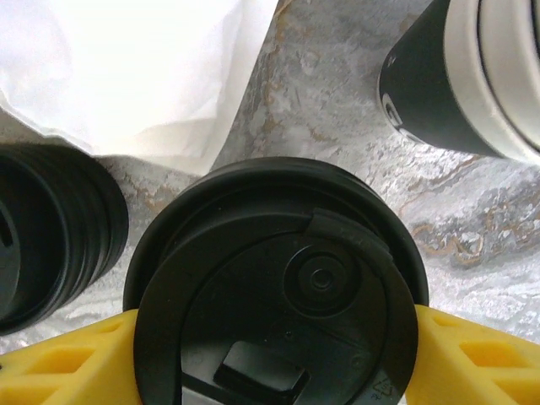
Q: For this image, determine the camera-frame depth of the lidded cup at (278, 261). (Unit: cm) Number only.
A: 7.7
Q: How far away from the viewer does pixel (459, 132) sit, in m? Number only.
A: 0.116
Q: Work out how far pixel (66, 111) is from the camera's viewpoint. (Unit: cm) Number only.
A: 12.4
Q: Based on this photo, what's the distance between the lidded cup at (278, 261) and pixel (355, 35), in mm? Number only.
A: 162
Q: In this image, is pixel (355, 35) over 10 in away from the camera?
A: No
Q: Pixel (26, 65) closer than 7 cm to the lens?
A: No
